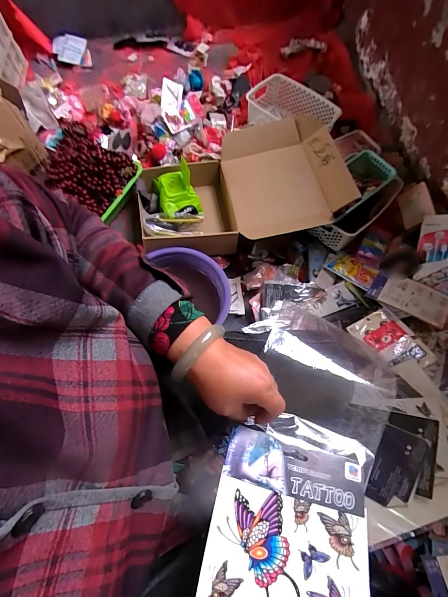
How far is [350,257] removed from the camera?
0.914 m

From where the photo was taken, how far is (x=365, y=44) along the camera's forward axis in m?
1.338

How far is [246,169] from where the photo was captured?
106.0 cm

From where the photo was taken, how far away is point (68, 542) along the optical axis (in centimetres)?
16.0

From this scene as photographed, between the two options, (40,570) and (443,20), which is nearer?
(40,570)

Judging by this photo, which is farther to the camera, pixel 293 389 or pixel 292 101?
pixel 292 101

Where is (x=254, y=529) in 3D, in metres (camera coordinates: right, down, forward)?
(0.030, 0.226, 0.253)

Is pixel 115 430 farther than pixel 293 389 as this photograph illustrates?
No

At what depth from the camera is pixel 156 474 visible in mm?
231

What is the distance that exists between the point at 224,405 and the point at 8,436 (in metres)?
0.178

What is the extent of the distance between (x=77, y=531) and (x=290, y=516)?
20.5cm

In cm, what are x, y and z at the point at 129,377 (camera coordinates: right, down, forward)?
(-7.3, 6.4, 22.0)

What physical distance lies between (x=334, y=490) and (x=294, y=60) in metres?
1.557

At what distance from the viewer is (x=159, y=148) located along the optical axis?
1139mm

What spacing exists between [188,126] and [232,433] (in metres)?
1.109

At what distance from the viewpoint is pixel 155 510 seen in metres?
0.222

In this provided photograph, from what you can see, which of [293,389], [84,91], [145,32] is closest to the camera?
[293,389]

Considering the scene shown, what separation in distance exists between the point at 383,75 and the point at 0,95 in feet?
4.086

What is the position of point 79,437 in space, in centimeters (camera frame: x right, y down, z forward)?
(-9.2, 9.0, 17.5)

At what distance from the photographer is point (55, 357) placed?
0.640ft

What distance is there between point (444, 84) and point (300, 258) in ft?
2.072

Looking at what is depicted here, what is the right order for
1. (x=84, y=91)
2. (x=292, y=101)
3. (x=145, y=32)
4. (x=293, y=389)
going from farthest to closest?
(x=145, y=32) > (x=84, y=91) > (x=292, y=101) > (x=293, y=389)

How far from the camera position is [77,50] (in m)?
1.490
